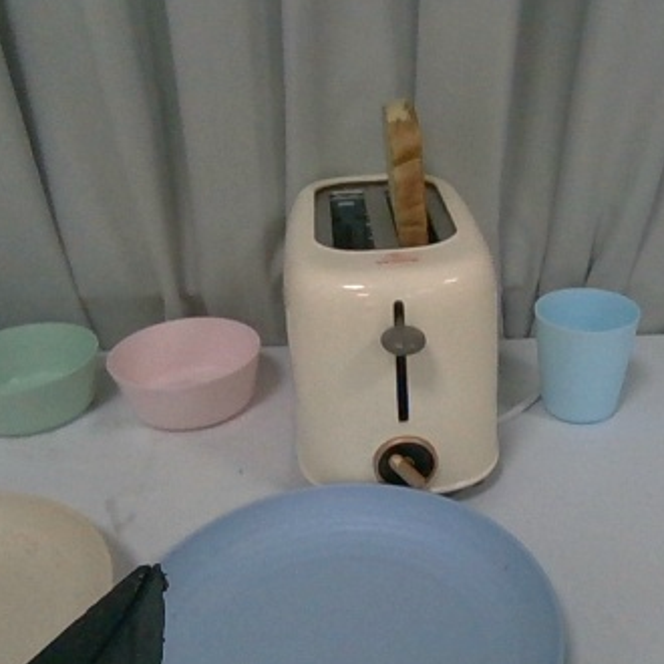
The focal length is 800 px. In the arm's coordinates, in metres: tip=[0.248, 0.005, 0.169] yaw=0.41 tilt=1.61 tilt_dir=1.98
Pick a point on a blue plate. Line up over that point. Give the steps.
Blue plate: pixel (357, 652)
Spot straight below the gripper: below the picture
Offset right in the picture ~ -0.037 m
Offset up in the picture ~ 0.230 m
Picture right, in the arm's axes = (cos(yaw), sin(yaw)) = (cos(0.41), sin(0.41)) = (0.917, 0.399)
Picture up, in the arm's axes = (-sin(yaw), cos(yaw)) = (-0.399, 0.917)
Move = offset right * picture right + offset up * picture up = -0.037 * (0.917, 0.399) + 0.230 * (-0.399, 0.917) = (-0.126, 0.196) m
New position = tip + move = (0.248, 0.005) + (-0.126, 0.196) = (0.122, 0.201) m
Distance to move = sqrt((-0.126)**2 + 0.196**2) = 0.233 m
Lined up before moving (within 0.02 m)? 0.233 >= 0.02, so no
